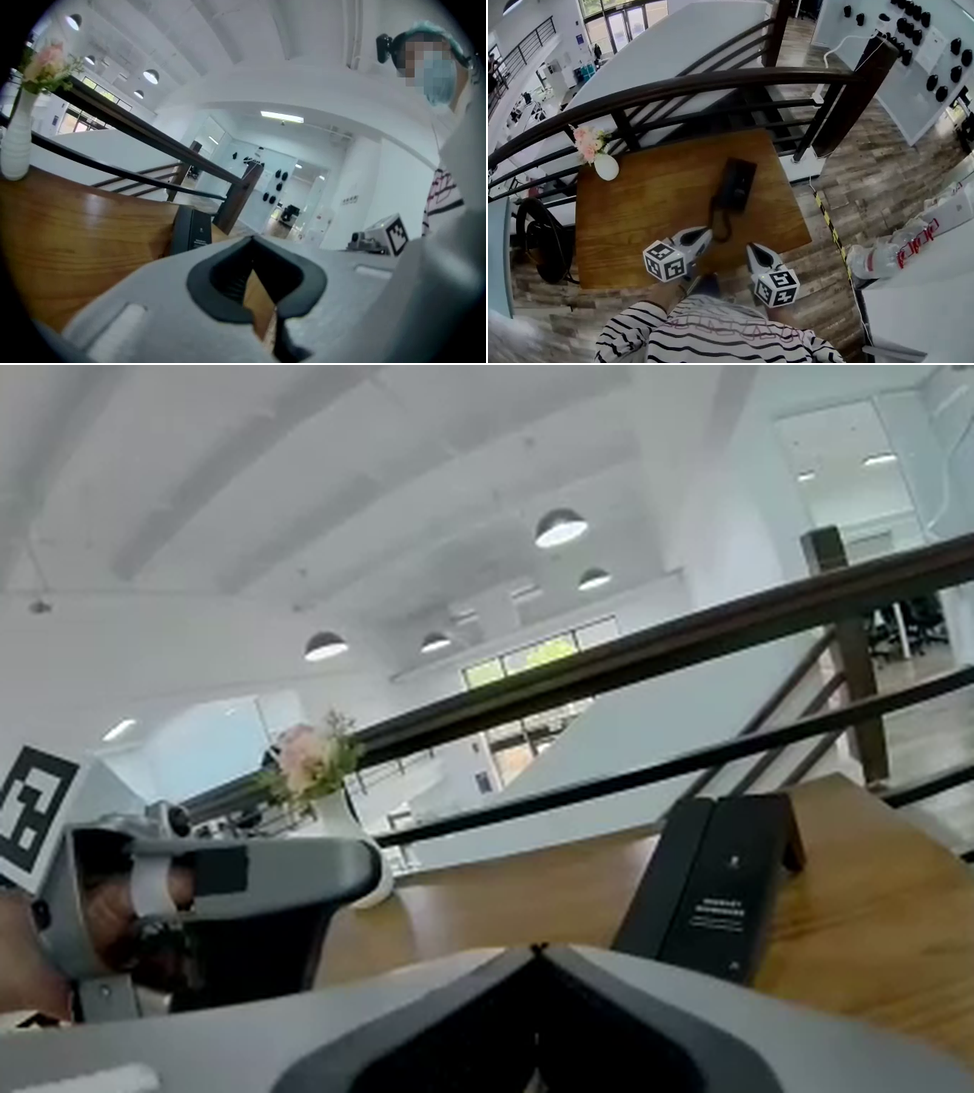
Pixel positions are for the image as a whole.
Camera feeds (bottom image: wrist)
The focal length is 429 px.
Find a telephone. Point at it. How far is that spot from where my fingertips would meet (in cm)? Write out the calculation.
Where the fingertips would meet: at (515, 942), depth ≈ 10.7 cm
Telephone: at (715, 878), depth ≈ 36.1 cm
Forward = object depth - fingertip depth = 36.1 - 10.7 = 25.4 cm
Right of the fingertips ≈ 16.3 cm
Down from the fingertips ≈ 7.1 cm
Distance = √(forward² + right² + down²) = √(25.4² + 16.3² + 7.1²) = 31.0 cm
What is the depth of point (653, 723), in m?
2.29
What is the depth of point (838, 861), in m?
0.43
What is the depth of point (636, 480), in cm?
498.4
